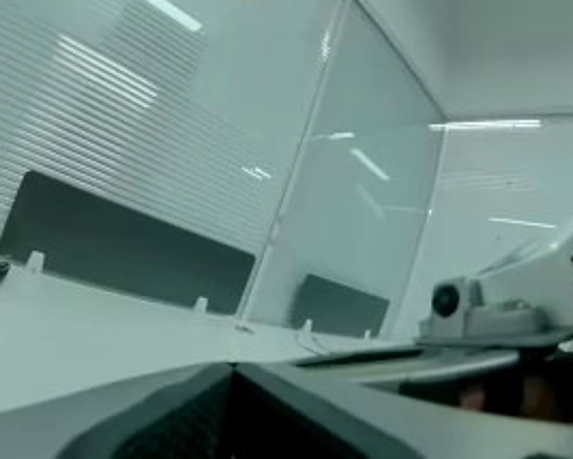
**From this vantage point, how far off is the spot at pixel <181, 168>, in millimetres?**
931 millimetres

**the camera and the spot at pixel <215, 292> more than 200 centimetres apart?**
no

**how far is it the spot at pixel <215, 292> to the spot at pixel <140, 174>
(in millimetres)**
452 millimetres

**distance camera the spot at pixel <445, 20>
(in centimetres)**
215.2 centimetres

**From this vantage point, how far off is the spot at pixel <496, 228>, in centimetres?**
186.4 centimetres

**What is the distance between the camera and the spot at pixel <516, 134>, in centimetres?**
194.6 centimetres

